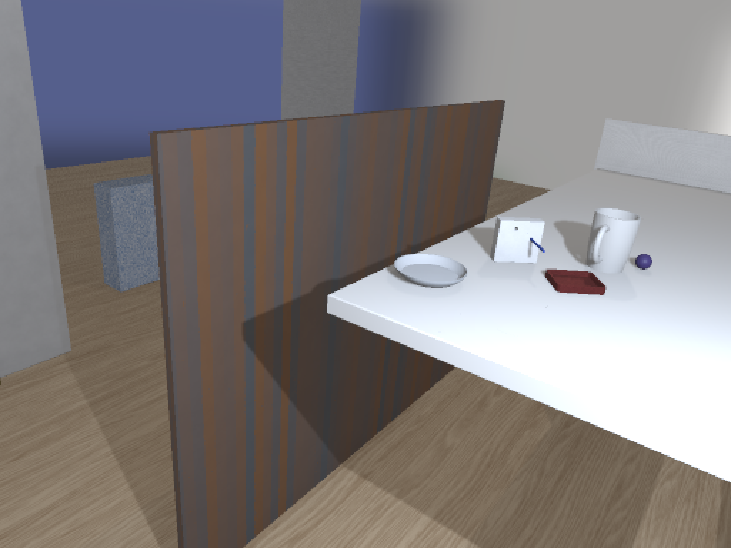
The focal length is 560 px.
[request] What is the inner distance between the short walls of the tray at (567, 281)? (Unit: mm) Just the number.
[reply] 69
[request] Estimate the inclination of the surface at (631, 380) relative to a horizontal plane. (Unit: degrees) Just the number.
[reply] 0
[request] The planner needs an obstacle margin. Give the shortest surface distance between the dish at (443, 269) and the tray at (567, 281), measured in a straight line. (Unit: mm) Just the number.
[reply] 135
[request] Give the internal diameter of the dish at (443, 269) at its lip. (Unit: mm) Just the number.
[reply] 109
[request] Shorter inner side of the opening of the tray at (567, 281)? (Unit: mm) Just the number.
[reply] 59
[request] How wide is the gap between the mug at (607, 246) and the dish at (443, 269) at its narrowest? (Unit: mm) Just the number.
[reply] 217
